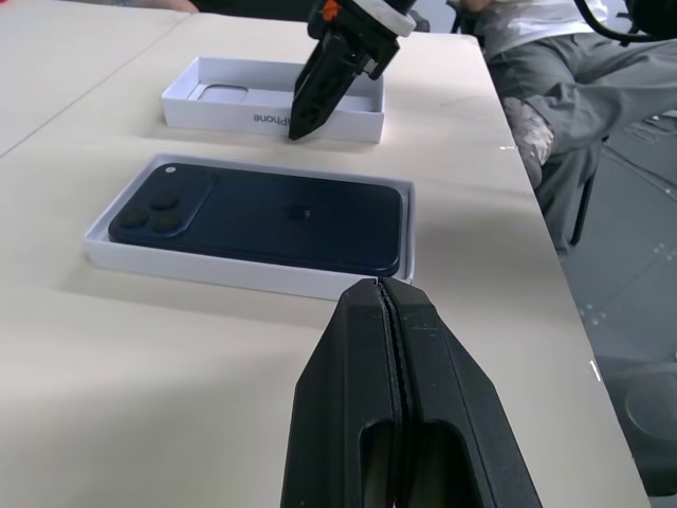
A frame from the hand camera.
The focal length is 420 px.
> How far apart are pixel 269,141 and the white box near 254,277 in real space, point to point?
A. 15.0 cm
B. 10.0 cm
A.
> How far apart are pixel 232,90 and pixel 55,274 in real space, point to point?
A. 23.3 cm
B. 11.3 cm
A.
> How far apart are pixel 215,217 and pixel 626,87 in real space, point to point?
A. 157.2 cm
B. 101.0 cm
B.
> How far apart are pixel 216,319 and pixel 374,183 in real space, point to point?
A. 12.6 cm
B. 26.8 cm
A.
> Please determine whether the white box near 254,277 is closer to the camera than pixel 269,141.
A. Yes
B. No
A.
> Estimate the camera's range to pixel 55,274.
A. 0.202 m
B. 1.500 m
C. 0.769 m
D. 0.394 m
A.
